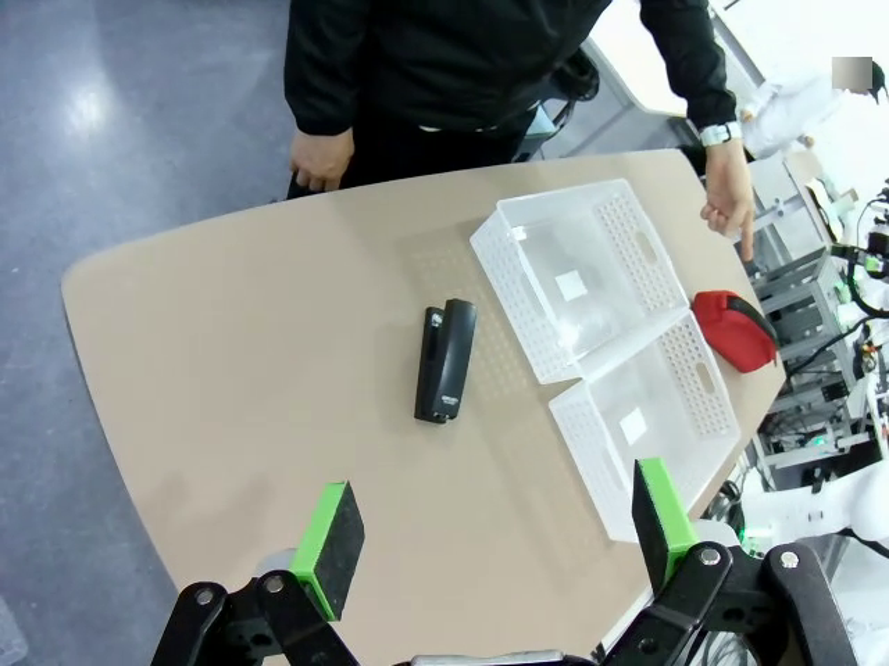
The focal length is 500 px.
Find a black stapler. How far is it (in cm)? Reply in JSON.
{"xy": [449, 326], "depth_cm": 47.2}
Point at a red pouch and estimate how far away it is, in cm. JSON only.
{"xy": [732, 325], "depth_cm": 77.4}
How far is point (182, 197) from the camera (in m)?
1.299
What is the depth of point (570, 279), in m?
0.657
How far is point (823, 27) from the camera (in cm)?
231.7
